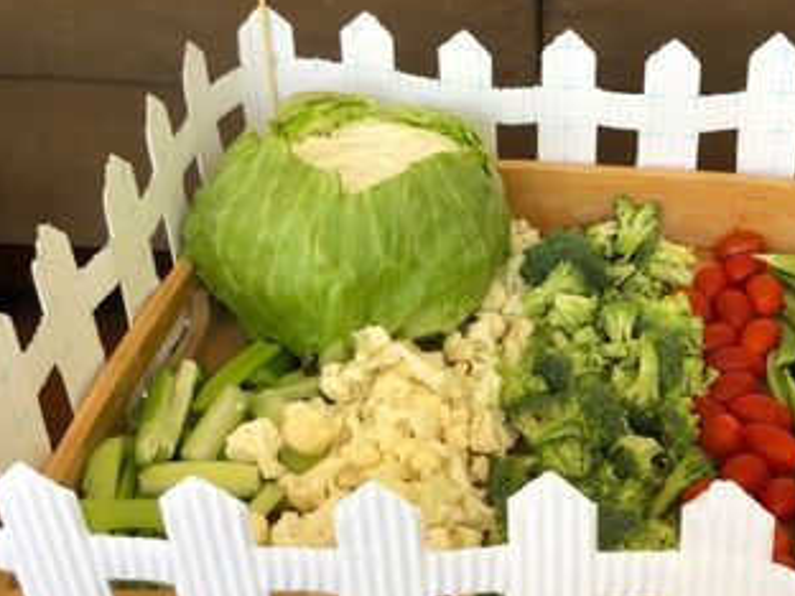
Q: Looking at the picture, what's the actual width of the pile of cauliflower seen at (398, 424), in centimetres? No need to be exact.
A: 12 cm
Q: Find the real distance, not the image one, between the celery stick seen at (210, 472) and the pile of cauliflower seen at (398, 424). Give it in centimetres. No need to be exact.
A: 10 cm
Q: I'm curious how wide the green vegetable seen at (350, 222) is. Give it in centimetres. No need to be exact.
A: 19 cm
